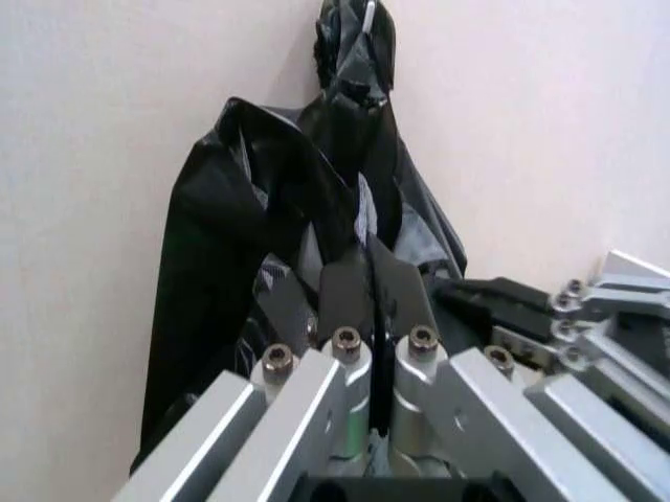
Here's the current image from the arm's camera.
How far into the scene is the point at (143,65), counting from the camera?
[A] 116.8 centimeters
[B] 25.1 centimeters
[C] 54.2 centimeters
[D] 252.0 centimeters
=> B
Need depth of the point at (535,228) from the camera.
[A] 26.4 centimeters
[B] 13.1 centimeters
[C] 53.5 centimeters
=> C
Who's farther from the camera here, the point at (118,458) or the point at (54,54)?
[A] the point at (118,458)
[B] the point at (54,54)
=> A
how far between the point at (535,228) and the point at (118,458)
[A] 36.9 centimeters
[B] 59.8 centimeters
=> B
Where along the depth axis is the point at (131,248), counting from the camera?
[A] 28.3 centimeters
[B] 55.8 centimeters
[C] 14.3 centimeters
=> A
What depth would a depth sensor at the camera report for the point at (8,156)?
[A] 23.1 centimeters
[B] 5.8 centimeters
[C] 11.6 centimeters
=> A
